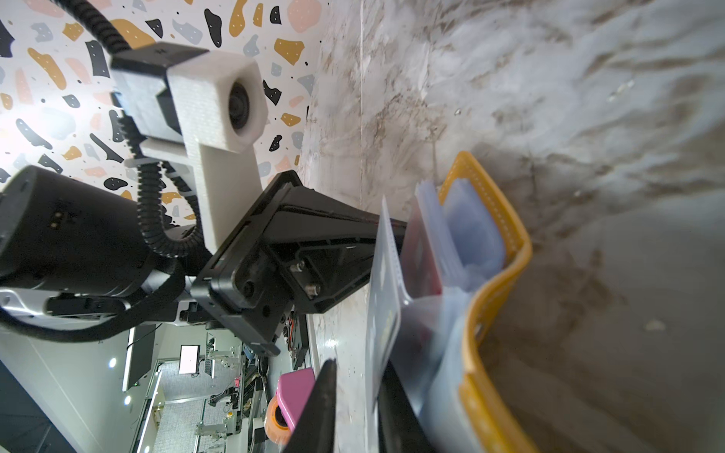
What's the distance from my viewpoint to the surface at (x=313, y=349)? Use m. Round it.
0.33 m.

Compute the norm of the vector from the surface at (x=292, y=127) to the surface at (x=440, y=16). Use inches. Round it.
19 in.

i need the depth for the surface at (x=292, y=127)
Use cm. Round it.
57 cm.

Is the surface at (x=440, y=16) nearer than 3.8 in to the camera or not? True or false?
False.

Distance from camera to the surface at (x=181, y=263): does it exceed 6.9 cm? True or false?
True.

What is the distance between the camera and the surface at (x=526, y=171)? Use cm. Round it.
9 cm.

